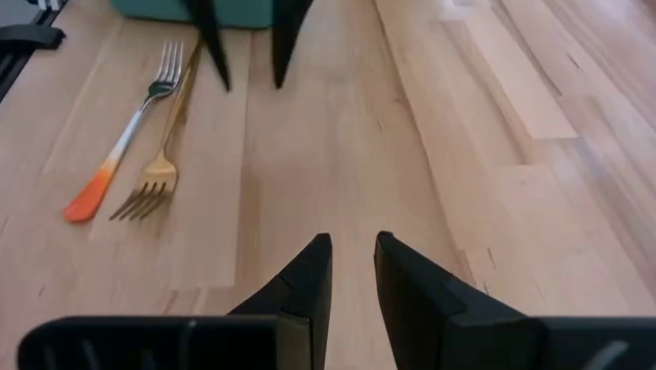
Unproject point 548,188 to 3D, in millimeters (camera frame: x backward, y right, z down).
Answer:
(-247, 161, 2)

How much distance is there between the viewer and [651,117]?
0.30m

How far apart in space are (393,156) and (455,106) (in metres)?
0.08

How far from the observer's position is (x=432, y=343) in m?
0.07

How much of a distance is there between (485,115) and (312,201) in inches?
6.73

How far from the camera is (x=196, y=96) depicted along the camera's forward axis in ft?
0.93

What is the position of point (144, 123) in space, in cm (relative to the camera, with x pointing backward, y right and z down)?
(-26.2, -14.4, -4.8)

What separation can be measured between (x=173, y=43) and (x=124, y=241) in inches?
8.16

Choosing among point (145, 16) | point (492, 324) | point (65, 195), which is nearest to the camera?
point (492, 324)

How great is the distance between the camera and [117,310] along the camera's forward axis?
183 mm

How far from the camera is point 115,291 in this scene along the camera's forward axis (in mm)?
189

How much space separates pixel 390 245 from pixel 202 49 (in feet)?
0.98

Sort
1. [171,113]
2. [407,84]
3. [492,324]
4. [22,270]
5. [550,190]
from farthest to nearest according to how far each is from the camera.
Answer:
[407,84], [171,113], [550,190], [22,270], [492,324]

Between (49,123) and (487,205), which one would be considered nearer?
(487,205)

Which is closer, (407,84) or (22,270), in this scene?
(22,270)

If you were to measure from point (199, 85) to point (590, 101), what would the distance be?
35.0 centimetres

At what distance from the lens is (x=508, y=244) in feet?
0.72

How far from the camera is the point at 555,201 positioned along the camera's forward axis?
0.24 m

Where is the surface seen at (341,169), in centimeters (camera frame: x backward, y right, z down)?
(-24.7, 0.9, -1.1)

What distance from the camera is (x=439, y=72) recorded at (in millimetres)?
318

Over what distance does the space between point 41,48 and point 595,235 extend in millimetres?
478

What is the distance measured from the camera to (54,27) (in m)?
0.33

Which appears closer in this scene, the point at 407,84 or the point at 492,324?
the point at 492,324
